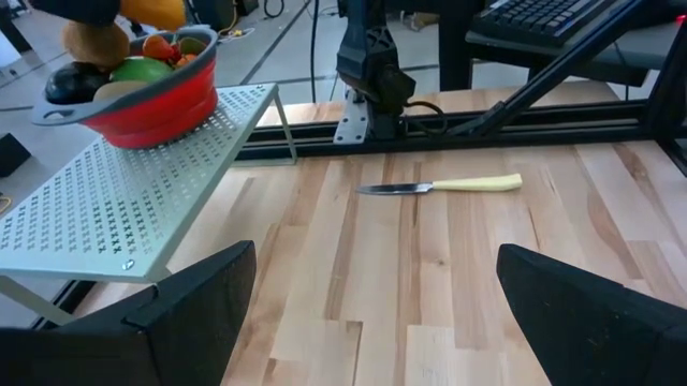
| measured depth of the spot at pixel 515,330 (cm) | 31 |
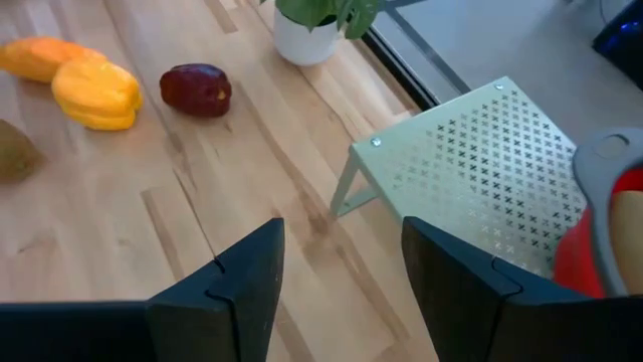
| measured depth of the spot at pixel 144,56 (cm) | 47 |
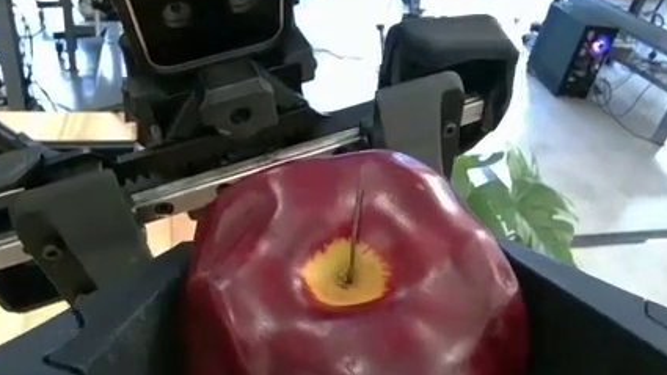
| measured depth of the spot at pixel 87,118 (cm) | 76 |
